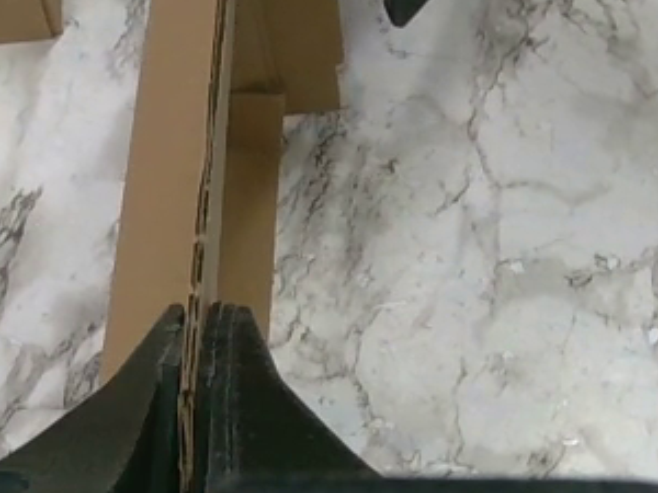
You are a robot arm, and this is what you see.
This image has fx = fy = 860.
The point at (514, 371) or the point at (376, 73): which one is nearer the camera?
The point at (514, 371), by the look of it.
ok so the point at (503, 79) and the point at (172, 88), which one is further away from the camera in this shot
That would be the point at (503, 79).
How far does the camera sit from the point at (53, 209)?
Roughly 16.0 inches.
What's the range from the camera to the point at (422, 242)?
I'd estimate 16.5 inches.
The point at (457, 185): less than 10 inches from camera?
no
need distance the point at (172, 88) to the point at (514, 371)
They're about 8.1 inches apart.
